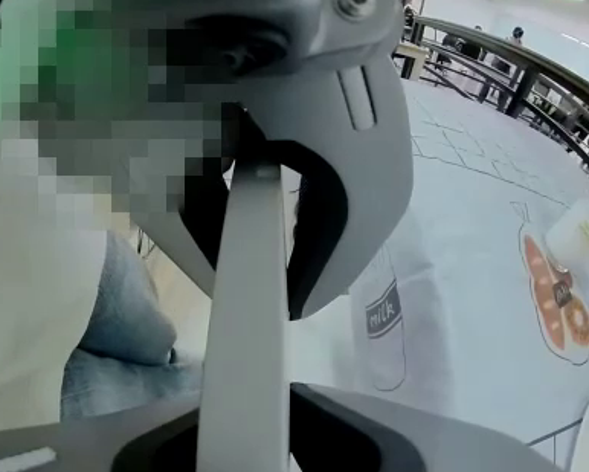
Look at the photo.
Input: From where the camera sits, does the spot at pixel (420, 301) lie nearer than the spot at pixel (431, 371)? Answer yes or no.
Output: no
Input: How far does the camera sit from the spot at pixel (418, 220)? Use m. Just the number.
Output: 0.195
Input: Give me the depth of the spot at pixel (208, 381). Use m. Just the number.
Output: 0.038
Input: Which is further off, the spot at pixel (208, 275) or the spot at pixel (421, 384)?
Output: spot at pixel (421, 384)
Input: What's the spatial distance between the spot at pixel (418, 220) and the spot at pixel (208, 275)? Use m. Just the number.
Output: 0.179
